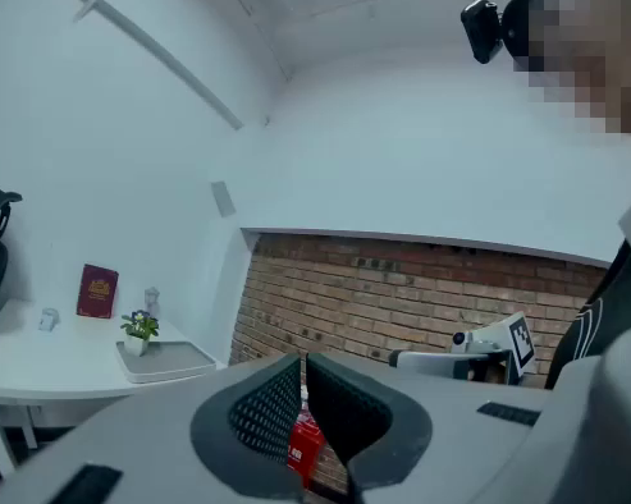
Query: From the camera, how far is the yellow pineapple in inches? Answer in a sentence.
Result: The camera can't see the yellow pineapple from here.
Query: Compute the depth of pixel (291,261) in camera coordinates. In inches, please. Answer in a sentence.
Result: Measured from the camera, pixel (291,261) is 43.1 in away.
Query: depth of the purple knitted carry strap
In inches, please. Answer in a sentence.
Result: I can't see the purple knitted carry strap here.
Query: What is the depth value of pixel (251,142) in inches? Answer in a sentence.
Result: The depth of pixel (251,142) is 49.4 in.
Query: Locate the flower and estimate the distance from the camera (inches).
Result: (138,329), 16.8 in
